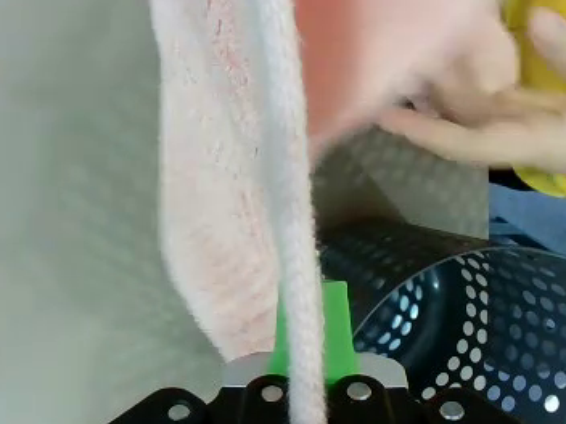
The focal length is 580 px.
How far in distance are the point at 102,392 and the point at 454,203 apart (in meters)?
0.391

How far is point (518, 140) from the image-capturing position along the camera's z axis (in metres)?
0.309

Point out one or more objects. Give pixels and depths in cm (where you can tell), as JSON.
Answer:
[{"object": "basket", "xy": [484, 307], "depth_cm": 53.6}, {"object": "towel", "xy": [217, 97]}]

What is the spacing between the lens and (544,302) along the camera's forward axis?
45.5 centimetres

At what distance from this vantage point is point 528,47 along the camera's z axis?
500 mm

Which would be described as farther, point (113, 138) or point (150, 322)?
point (150, 322)

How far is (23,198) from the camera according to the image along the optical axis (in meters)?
0.456

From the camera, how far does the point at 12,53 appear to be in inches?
16.81

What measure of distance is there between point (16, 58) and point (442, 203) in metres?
0.419

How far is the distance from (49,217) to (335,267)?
0.792 ft

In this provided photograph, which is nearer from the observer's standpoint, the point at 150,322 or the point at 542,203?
the point at 150,322

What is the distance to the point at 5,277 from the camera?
0.465 metres

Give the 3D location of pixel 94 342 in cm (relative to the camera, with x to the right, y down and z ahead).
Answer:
(-17.0, 12.0, 49.9)

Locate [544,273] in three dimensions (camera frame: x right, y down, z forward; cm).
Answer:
(20.9, 5.2, 43.5)

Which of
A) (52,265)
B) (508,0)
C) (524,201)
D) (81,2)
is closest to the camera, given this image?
(81,2)

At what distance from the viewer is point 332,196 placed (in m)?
0.533

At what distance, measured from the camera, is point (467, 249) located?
1.204ft

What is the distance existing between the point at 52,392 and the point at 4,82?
0.927 ft
